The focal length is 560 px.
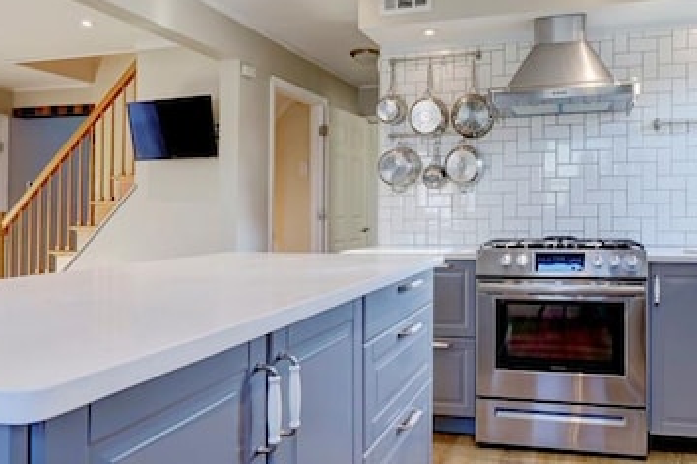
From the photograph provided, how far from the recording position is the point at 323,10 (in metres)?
3.87

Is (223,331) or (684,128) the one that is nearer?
(223,331)

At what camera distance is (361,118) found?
20.0 feet

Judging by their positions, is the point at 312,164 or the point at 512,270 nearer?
the point at 512,270

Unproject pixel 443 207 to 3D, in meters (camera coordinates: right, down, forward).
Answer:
(0.64, -0.16, 3.59)

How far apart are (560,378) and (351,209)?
3.47 m

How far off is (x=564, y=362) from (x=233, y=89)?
9.65ft

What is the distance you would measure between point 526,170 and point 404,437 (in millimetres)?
2129

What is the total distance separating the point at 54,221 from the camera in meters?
5.80

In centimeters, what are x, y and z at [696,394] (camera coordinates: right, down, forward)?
(168, 79, 246)

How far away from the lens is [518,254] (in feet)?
8.85

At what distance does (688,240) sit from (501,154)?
123cm

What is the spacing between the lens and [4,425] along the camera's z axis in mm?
626

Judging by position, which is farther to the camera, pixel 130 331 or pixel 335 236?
pixel 335 236

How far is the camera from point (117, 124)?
537cm

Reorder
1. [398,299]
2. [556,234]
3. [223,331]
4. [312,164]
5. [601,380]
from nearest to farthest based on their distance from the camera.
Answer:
[223,331] → [398,299] → [601,380] → [556,234] → [312,164]

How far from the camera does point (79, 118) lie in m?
6.95

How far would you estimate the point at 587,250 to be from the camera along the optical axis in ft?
8.38

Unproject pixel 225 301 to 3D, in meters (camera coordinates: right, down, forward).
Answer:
(-0.22, 0.13, 1.12)

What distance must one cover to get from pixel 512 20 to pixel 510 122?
0.62m

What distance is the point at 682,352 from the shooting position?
2477 mm

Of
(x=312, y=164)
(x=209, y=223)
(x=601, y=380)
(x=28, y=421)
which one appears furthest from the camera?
(x=312, y=164)

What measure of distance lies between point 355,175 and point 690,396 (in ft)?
13.3
